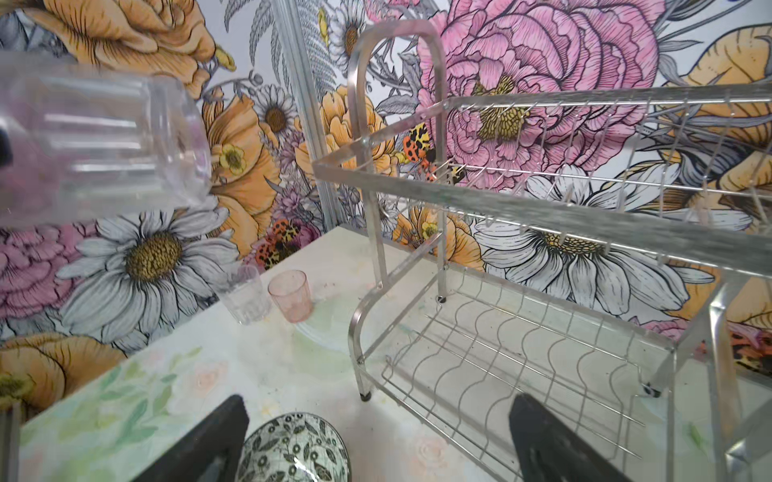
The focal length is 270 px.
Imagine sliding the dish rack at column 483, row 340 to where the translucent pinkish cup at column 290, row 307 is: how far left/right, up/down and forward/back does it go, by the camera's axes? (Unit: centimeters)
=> Left 34.2 cm, then up 4.3 cm, then forward 5.4 cm.
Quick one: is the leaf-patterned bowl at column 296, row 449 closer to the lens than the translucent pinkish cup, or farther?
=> Closer.
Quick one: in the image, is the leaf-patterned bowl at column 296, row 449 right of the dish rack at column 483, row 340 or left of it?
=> Left.
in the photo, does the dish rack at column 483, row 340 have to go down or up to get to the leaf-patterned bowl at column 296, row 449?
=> Down.
